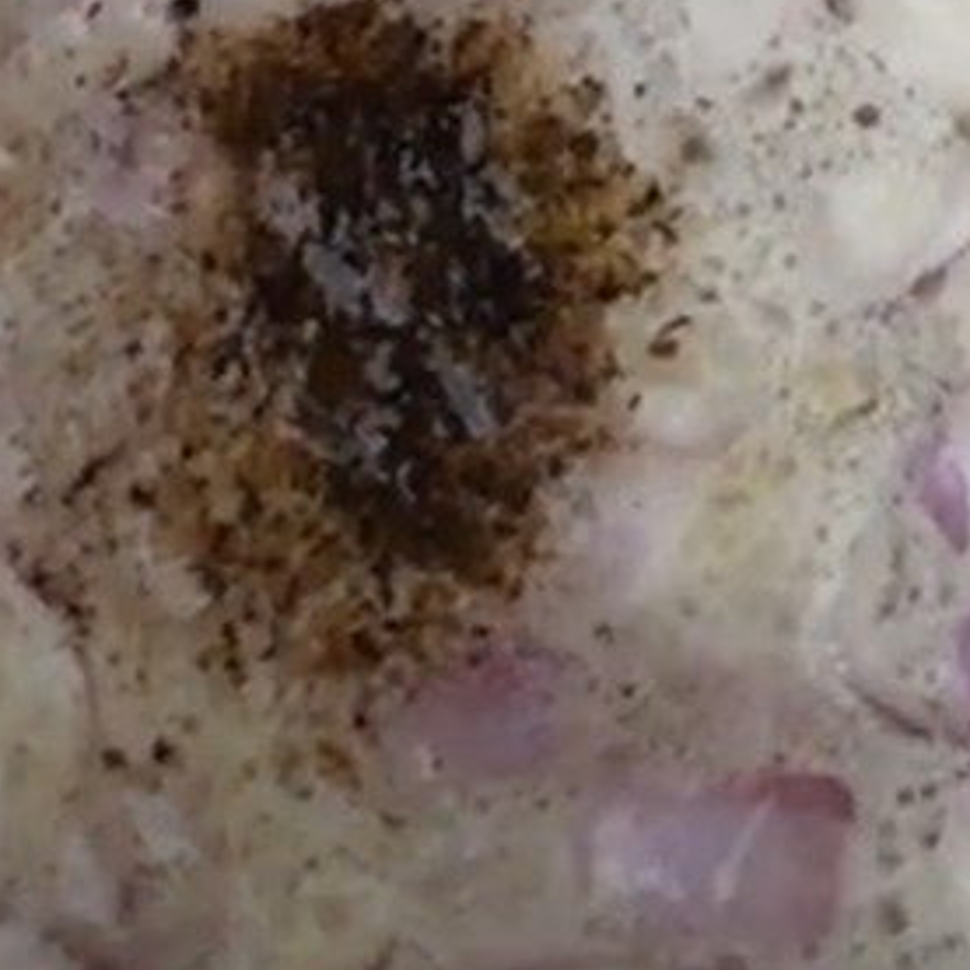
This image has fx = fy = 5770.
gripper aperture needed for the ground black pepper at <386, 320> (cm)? Best guess: 3.1 cm.
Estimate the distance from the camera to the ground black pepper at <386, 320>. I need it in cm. Depth: 42.2 cm.
